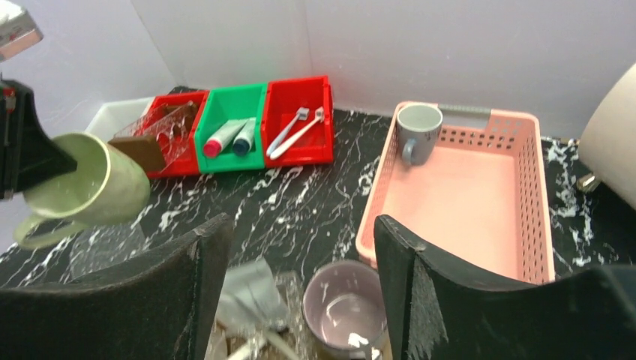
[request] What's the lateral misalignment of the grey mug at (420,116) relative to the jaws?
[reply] Right: 173mm
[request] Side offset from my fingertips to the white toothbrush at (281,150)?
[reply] Left: 50mm
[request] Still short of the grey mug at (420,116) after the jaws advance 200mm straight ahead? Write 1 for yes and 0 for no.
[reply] 1
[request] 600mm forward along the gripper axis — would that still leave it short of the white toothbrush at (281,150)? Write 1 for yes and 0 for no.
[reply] 0
